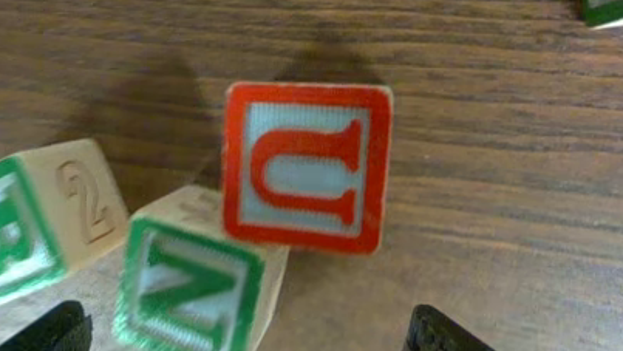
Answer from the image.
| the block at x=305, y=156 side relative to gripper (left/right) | right |
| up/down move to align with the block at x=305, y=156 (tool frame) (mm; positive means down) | -32 |
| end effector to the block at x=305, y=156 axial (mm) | 9 |
